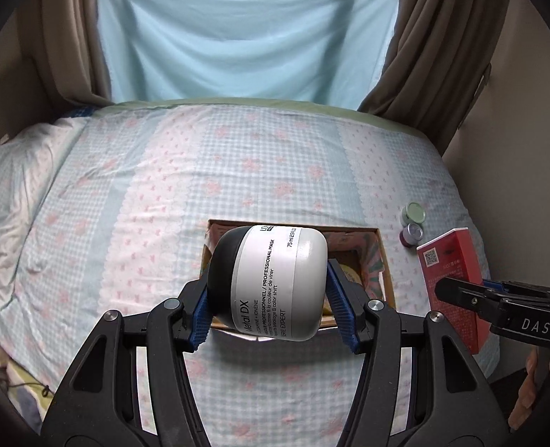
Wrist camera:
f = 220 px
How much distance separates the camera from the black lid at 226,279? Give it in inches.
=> About 3.2 in
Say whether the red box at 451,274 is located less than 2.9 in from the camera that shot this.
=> Nope
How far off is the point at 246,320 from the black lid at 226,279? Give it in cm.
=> About 1.9 cm
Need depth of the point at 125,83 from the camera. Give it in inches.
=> About 29.3 in
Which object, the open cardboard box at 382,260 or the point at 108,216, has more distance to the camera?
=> The point at 108,216
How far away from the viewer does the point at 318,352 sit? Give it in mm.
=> About 356 mm
